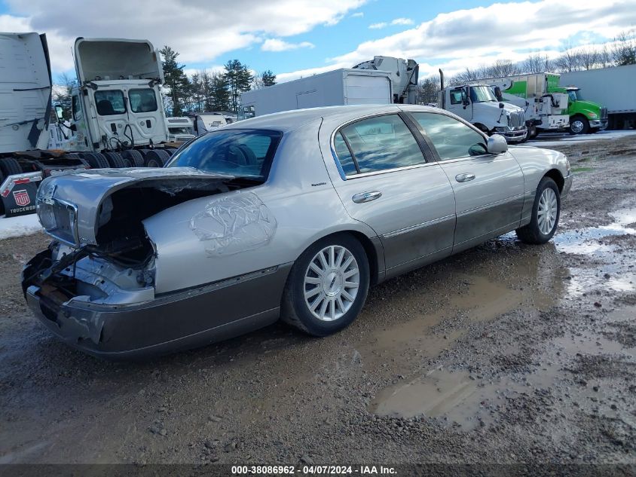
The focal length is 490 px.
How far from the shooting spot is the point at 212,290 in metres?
2.89

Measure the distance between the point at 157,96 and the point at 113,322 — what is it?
37.8 feet

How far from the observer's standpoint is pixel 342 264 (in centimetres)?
357

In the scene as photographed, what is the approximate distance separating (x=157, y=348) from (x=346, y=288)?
142 cm

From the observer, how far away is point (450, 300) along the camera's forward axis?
4177 mm

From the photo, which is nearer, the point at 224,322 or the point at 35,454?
the point at 35,454

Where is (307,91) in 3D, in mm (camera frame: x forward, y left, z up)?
(17687, 366, 5270)

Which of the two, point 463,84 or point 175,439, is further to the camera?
point 463,84

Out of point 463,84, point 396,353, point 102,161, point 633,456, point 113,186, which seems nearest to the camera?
point 633,456

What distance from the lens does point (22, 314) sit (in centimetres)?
437

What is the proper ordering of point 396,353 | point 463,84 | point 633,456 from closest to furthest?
point 633,456 < point 396,353 < point 463,84

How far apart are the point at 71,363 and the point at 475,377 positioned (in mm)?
2682

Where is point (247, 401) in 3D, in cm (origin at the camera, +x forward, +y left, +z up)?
(285, 41, -94)

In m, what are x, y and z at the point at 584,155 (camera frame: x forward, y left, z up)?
(15.33, -8.28, 2.58)

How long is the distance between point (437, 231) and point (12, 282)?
4517 millimetres

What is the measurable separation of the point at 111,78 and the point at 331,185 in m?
11.1

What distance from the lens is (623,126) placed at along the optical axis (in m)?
28.3

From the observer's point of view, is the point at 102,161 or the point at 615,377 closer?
the point at 615,377

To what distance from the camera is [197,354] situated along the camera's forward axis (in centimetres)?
346

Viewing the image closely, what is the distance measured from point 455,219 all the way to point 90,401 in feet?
10.1

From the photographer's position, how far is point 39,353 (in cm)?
360

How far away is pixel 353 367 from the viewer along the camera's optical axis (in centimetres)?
316

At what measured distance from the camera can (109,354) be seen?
109 inches
